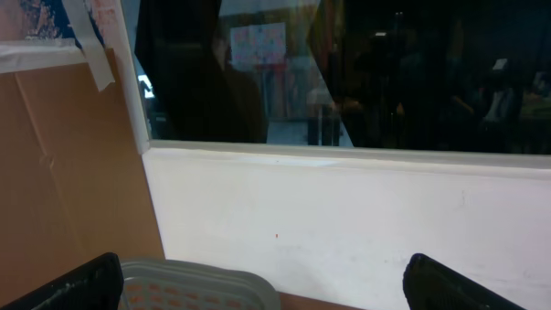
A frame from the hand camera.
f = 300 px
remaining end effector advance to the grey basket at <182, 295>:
0.250 meters
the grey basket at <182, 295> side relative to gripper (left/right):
left
